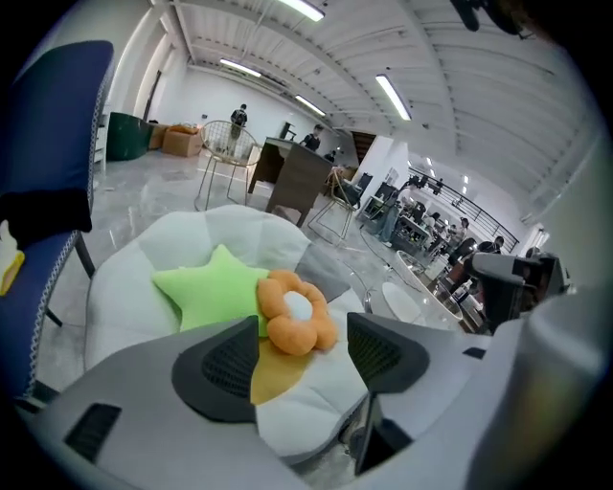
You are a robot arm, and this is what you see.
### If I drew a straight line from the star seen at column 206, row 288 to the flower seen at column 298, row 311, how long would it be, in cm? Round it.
I get 26 centimeters.

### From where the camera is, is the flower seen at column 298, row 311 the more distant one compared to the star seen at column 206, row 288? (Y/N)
Y

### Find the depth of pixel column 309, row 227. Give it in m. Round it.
It's about 1.72 meters away.

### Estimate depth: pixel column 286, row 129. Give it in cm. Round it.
117 centimeters or so.

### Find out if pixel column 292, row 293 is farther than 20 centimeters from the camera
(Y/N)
Y

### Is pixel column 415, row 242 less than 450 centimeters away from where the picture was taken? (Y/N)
Y

